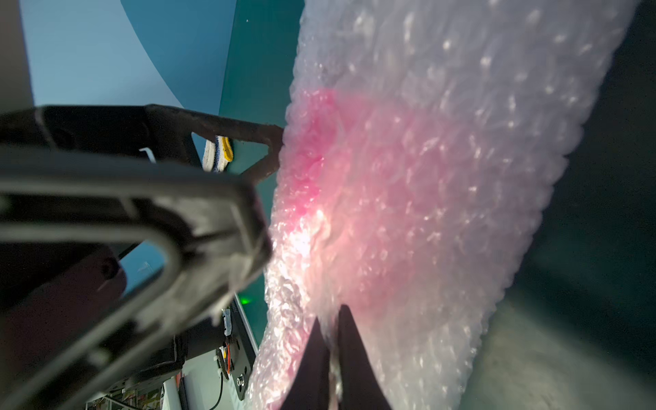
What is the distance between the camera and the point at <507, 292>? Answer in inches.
About 4.4 inches from the camera.
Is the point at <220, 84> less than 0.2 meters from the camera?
no
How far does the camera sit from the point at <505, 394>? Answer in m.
0.109 meters.
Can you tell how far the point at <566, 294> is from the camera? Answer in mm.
96 millimeters, roughly.
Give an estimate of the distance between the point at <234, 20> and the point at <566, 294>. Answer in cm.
53.0 centimeters
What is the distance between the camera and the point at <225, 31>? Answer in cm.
Roughly 41.7 centimeters from the viewpoint.
